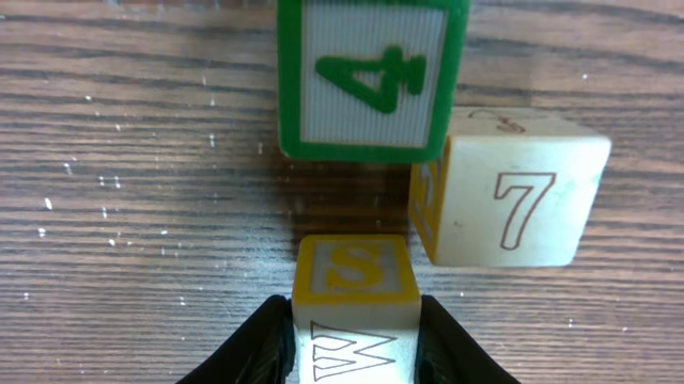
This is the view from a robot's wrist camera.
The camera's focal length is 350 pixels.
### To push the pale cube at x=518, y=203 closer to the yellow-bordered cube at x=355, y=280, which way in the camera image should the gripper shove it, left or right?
left

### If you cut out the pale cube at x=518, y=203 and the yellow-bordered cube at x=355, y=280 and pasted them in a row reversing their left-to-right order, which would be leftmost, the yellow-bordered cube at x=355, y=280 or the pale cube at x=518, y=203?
the pale cube

